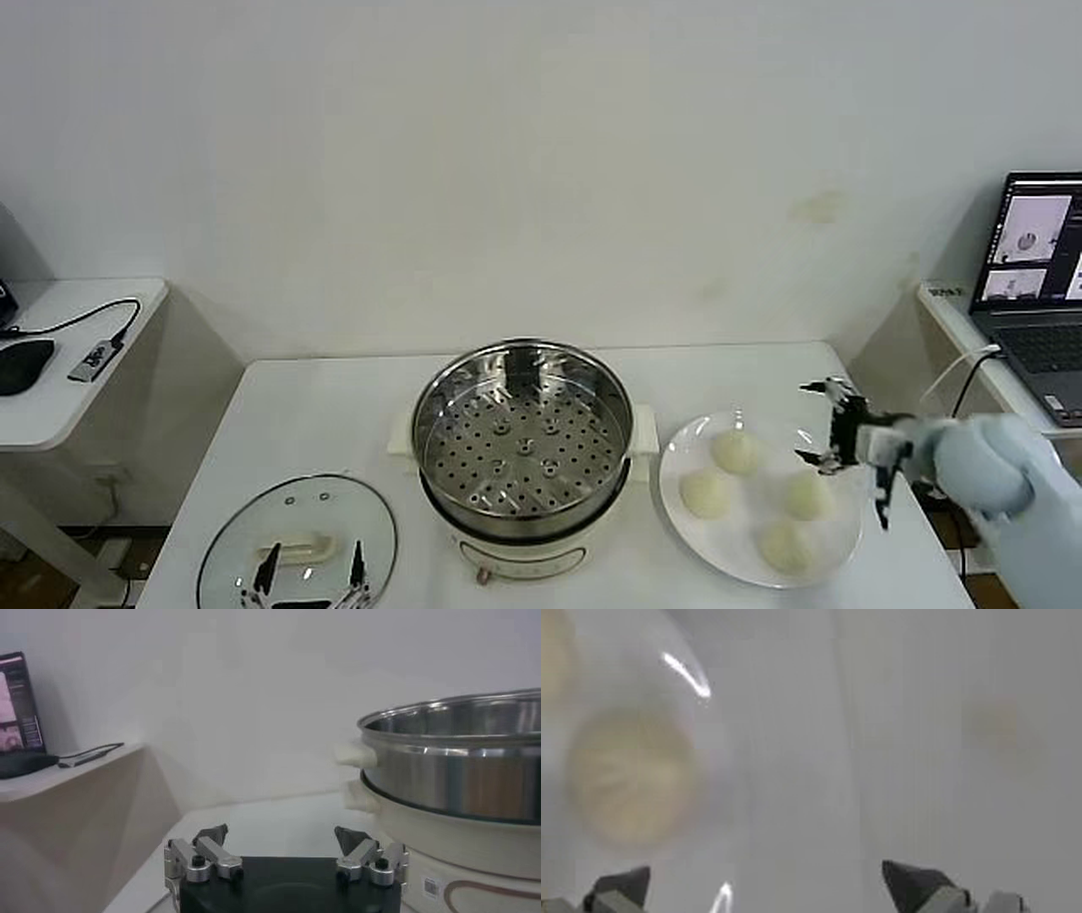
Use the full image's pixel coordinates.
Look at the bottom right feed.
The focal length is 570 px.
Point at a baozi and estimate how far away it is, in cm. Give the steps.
Pixel: (632, 771)
Opposite edges: (631, 708), (631, 847)
Span in the image = 847 - 708 = 139 px
Actual span ~ 8.6 cm
Distance from the camera = focal length * actual span / span in the image = 570 * 8.6 / 139 = 35.3 cm
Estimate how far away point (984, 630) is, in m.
0.472
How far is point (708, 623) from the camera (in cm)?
43.5
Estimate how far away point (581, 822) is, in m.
0.325
